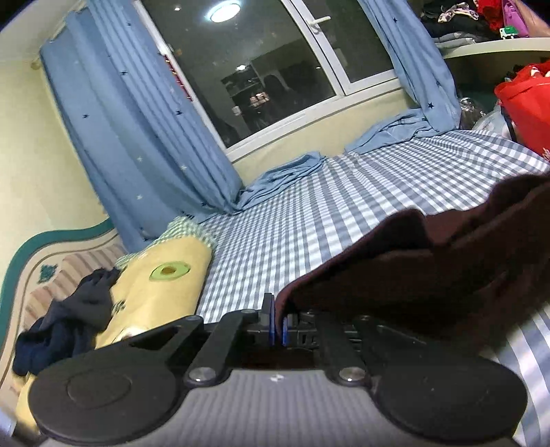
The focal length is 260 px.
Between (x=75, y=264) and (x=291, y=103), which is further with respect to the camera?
(x=291, y=103)

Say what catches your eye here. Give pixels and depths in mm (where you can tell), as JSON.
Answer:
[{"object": "dark maroon T-shirt", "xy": [430, 260]}, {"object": "blue-and-white checked bed", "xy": [343, 206], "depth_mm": 832}, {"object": "dark garment", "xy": [69, 320], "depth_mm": 552}, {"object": "yellow avocado-print bolster", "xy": [161, 288], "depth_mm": 710}]

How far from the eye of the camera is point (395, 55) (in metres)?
0.95

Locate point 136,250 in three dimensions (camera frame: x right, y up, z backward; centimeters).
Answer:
(-98.8, -7.9, -159.5)

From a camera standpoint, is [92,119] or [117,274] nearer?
[117,274]

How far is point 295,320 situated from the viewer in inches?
4.07

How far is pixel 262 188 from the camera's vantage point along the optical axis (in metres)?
1.35

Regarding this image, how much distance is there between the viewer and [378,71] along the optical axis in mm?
1196

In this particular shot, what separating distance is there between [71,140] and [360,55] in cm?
194.8

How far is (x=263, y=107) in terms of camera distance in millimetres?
1394

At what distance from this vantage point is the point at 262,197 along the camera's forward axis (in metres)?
1.33

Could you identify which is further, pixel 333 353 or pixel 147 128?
pixel 147 128

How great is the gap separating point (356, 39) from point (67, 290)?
210.8 centimetres

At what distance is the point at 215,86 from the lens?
52.20 inches

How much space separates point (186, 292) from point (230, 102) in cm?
118.0

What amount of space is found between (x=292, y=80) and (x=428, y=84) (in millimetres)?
781

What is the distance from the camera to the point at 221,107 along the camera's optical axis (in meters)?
1.40

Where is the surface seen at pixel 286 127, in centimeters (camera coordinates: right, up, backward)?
(4.7, 61.9, -132.0)
